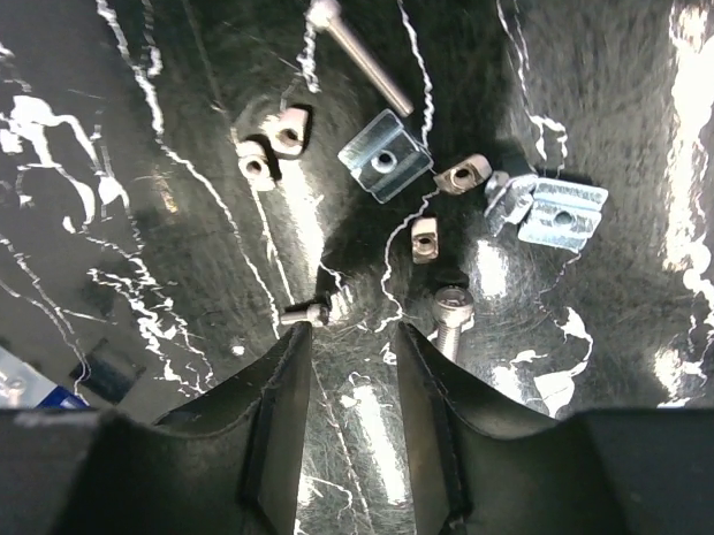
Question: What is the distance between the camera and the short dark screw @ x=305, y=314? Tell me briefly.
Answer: 160 millimetres, roughly.

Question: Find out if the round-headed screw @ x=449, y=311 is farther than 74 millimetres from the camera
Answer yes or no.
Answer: Yes

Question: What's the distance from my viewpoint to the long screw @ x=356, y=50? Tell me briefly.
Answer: The camera is 116 millimetres from the long screw @ x=356, y=50.

